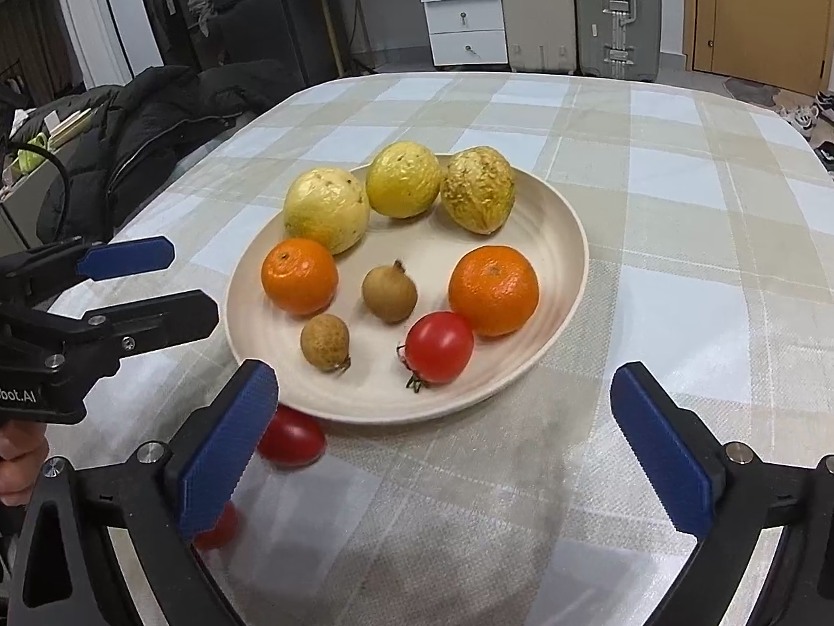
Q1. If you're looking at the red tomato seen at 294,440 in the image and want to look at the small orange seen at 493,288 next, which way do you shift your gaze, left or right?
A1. right

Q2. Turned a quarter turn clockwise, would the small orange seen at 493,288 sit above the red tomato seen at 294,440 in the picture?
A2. no

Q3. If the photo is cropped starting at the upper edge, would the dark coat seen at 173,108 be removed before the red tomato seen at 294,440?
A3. yes

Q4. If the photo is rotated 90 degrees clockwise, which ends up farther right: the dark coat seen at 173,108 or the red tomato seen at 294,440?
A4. the dark coat

